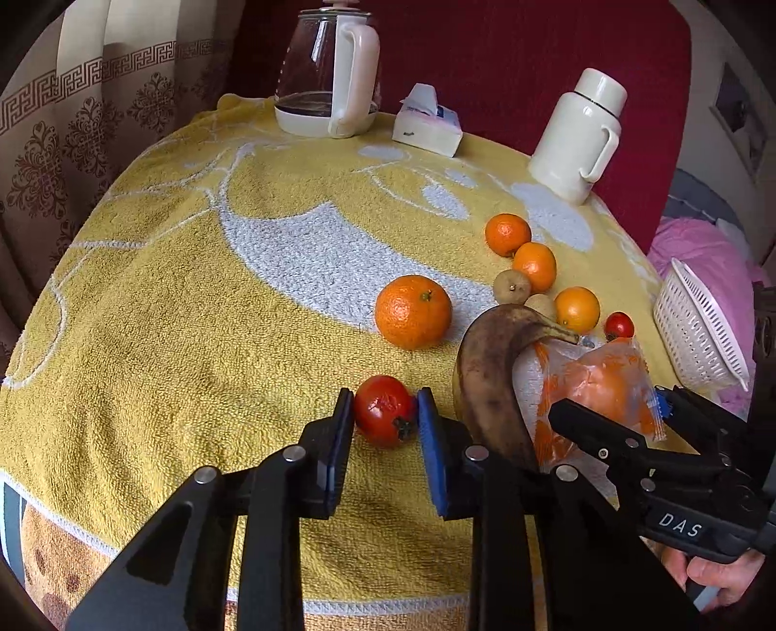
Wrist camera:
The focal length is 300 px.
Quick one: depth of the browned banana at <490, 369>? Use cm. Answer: 13.3 cm
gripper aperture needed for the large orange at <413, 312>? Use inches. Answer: 1.5 in
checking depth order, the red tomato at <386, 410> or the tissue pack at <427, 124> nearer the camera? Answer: the red tomato
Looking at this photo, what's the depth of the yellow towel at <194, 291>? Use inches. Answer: 6.0 in
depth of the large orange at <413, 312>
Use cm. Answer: 14.1 cm
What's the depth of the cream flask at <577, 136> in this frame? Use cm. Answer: 32.7 cm
